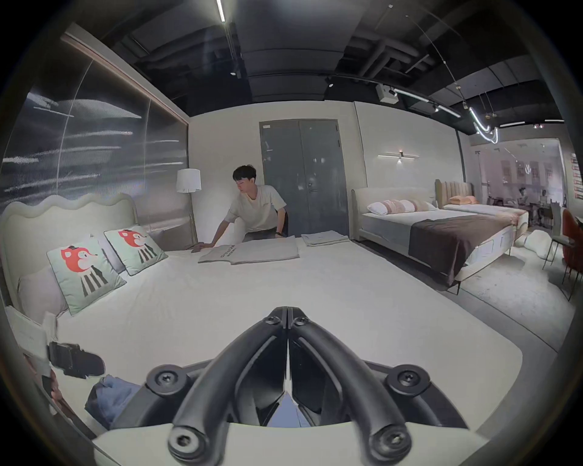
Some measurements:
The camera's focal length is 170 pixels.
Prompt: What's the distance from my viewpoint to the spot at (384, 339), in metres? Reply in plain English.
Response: From where the picture was taken, the spot at (384, 339) is about 0.30 meters away.

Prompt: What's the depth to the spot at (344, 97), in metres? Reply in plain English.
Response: The distance between the camera and the spot at (344, 97) comes out to 2.68 meters.

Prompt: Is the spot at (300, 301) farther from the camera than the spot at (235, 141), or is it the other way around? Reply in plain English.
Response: Between the spot at (300, 301) and the spot at (235, 141), the more distant from the lens is the spot at (235, 141).

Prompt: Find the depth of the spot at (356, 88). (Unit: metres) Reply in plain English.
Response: The distance between the lens and the spot at (356, 88) is 2.65 meters.

